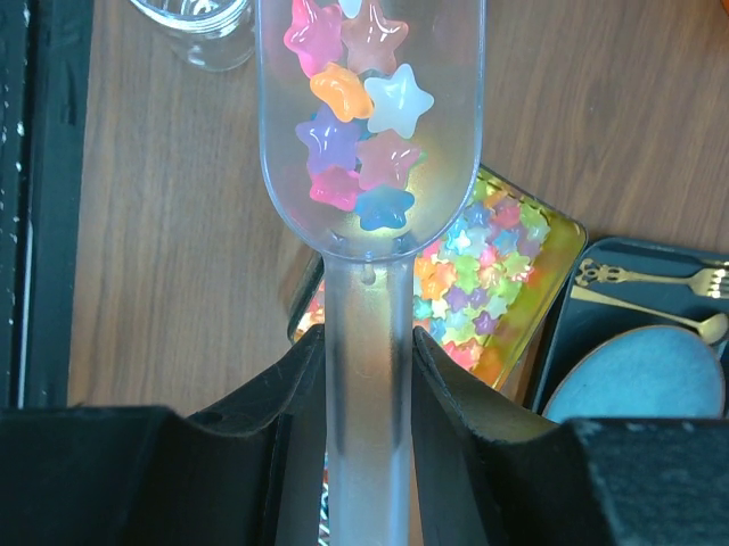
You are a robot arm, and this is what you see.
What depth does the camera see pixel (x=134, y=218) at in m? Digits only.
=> 0.310
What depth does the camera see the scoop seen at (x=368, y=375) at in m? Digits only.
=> 0.122
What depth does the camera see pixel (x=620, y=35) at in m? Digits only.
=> 0.354
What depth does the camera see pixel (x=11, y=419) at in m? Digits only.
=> 0.035
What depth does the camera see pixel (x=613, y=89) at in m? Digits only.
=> 0.364
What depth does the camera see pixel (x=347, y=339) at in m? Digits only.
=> 0.122
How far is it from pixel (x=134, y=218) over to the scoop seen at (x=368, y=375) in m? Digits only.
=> 0.259
